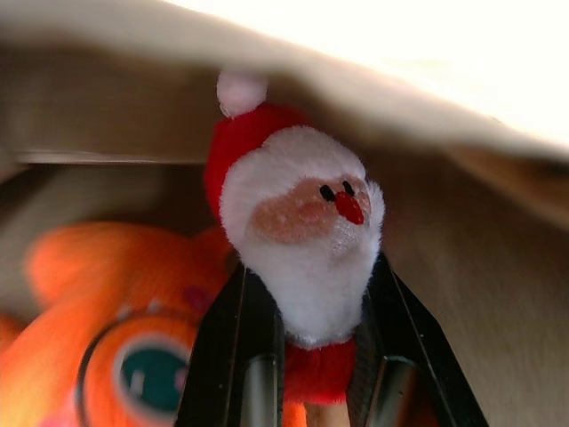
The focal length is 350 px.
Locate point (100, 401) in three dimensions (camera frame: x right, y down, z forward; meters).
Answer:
(-0.057, 0.060, 0.110)

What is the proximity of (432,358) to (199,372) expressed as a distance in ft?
0.135

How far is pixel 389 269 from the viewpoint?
7.8 centimetres

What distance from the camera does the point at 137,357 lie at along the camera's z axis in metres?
0.118

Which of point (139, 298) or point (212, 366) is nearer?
point (212, 366)

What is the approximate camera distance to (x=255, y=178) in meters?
0.078

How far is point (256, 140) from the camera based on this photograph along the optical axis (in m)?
0.095

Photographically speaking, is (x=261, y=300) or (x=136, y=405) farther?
(x=136, y=405)

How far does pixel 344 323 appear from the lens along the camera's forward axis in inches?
2.73

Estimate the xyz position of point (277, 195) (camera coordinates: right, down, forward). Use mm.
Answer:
(-1, -4, 74)

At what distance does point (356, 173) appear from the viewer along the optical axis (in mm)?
80

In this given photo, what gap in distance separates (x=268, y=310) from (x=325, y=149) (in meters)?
0.038

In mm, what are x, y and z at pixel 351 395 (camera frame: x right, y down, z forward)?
(15, 39, 74)

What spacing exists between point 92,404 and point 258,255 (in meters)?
0.084

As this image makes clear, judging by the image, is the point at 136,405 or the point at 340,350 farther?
the point at 136,405

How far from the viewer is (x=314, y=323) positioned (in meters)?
0.068

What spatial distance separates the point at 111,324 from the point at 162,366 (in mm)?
24

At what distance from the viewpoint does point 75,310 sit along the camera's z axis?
0.425 feet

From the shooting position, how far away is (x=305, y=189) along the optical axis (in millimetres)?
74

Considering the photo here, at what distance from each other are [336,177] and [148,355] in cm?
9.1
